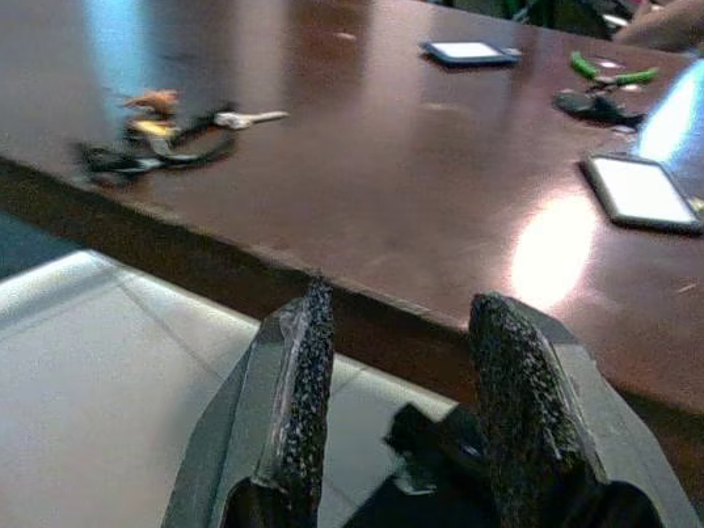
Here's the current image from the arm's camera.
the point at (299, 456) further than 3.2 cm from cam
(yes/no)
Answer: yes
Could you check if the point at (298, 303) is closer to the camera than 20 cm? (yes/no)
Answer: yes
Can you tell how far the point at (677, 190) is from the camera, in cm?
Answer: 31.8
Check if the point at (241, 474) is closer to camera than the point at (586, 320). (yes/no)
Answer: yes
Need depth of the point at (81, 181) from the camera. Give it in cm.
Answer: 27.3
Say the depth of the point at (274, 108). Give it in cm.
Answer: 38.5
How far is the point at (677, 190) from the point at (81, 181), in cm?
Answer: 34.0
